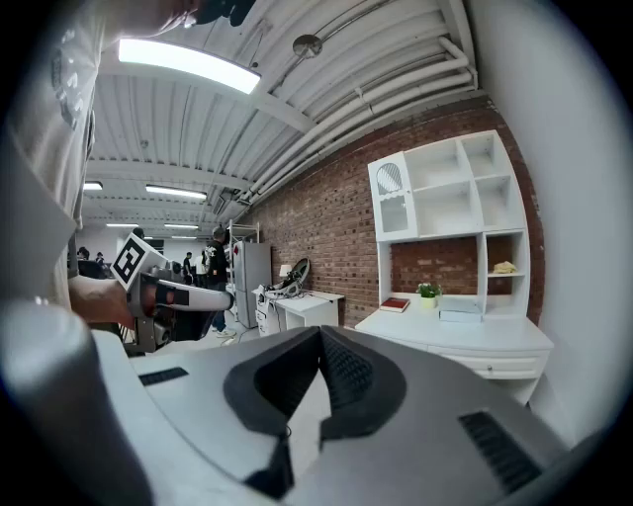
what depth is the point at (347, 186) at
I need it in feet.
5.3 ft
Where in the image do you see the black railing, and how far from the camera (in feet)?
not in frame
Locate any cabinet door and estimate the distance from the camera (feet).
(391, 199), 3.3 ft
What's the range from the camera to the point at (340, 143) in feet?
5.3 ft
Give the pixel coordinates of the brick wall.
(317, 217)
